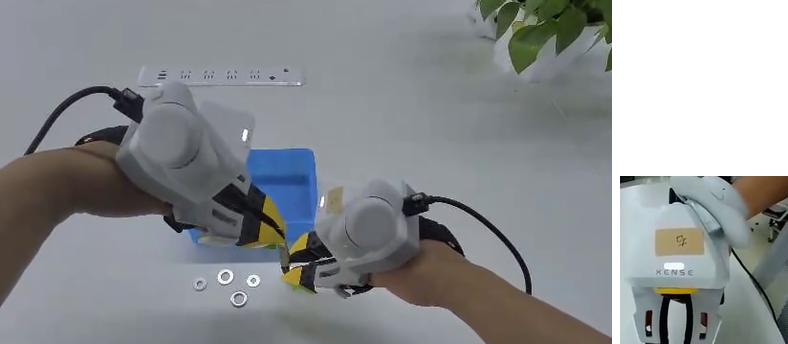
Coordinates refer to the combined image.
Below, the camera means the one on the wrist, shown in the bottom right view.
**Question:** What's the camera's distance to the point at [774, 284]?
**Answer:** Estimated at 13.3 in.

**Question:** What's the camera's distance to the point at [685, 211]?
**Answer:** Estimated at 3.6 in.

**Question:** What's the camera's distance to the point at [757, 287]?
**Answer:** Estimated at 13.9 in.

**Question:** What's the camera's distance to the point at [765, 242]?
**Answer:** Estimated at 84.1 in.

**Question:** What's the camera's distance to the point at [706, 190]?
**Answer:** Estimated at 3.4 in.

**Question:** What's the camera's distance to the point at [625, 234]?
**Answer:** Estimated at 19.8 in.

